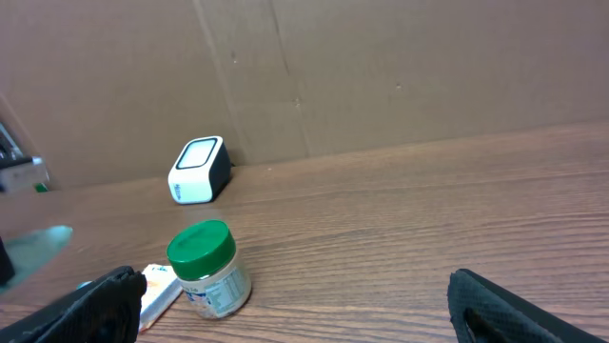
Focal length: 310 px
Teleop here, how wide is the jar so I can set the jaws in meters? 0.060 m
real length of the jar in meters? 0.102 m
